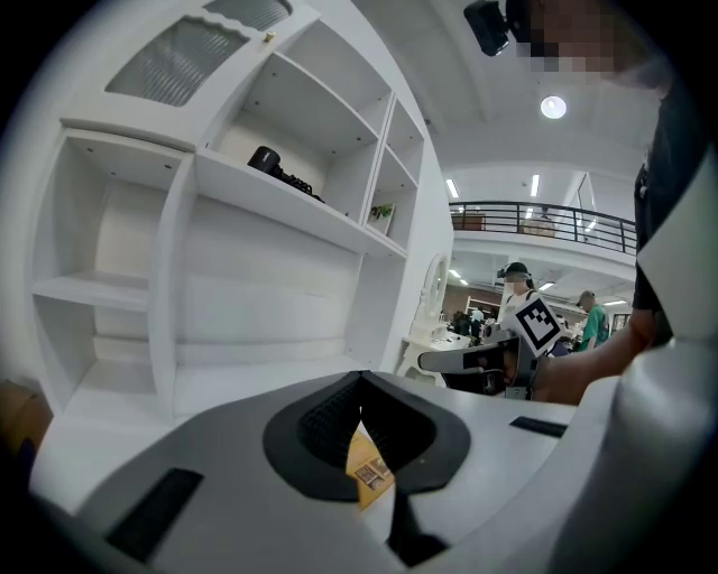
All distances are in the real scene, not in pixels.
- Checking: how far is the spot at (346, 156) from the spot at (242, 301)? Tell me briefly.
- 62.4 centimeters or so.
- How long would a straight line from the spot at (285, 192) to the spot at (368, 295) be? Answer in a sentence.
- My estimate is 56.6 centimeters.
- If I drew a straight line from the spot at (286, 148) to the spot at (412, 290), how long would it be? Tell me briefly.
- Looks like 122.8 centimeters.
